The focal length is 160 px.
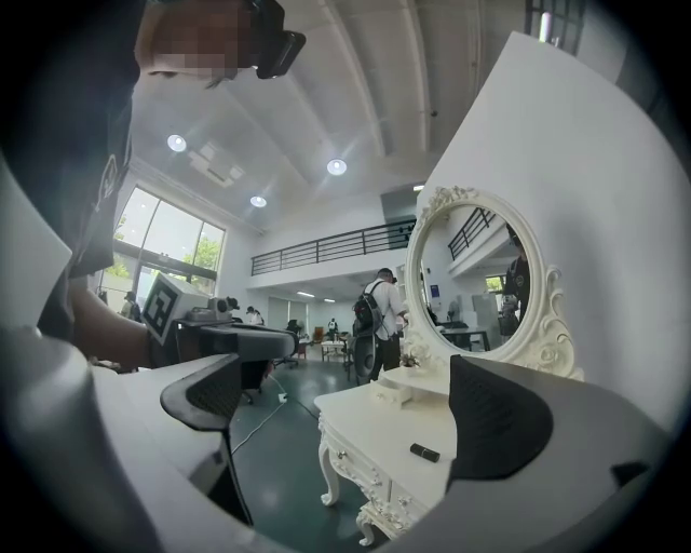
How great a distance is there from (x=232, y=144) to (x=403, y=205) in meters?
5.025

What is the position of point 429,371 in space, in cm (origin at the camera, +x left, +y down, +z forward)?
(-36.3, 40.0, 59.6)

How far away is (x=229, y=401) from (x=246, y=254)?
21.092ft

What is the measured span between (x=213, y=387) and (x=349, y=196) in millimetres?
5806

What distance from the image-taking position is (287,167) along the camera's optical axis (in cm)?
399.7

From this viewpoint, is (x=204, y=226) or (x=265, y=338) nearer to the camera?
(x=265, y=338)

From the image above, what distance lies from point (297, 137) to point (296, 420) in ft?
17.921

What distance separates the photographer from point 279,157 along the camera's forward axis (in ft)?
12.022

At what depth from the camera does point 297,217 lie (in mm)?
5660

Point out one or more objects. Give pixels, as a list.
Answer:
- mirror [475,274]

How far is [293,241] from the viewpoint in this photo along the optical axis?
533.8 cm

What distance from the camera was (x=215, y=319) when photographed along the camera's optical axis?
176 mm

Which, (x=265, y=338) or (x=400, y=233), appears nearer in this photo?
(x=265, y=338)

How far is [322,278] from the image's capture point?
466.7cm

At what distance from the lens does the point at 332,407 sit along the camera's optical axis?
1.783 ft

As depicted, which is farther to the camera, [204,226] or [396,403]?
[204,226]

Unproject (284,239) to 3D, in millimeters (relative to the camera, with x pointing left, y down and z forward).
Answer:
(2096, -1344, 5499)

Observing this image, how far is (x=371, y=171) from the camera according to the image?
4323 mm
